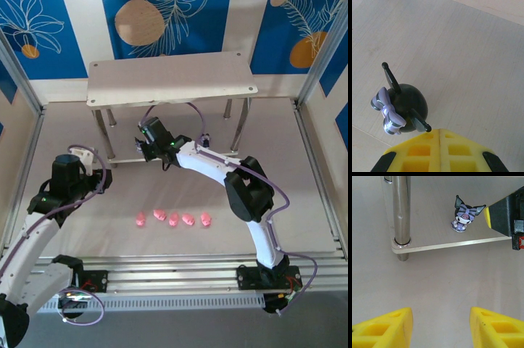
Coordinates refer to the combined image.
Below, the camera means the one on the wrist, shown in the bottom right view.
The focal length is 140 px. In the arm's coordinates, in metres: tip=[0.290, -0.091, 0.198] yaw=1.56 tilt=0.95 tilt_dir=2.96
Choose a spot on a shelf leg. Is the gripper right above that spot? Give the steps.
Shelf leg: pixel (401, 215)
Spot straight below the gripper: (417, 328)
Error right in the image: about -0.041 m
Error up in the image: about 0.124 m
Image right, in the arm's axes = (cos(yaw), sin(yaw)) = (cos(1.56), sin(1.56)) = (0.011, 1.000)
Image up, in the arm's axes = (-sin(yaw), cos(yaw)) = (-1.000, 0.011)
Move = error right * image right + error up * image up = -0.041 * (0.011, 1.000) + 0.124 * (-1.000, 0.011) = (-0.124, -0.040) m
New position = tip + move = (0.290, -0.091) + (-0.124, -0.040) = (0.166, -0.131) m
Length of the move = sqrt((-0.124)^2 + (-0.040)^2) = 0.130 m
Lined up (within 0.02 m)? 0.130 >= 0.02, so no
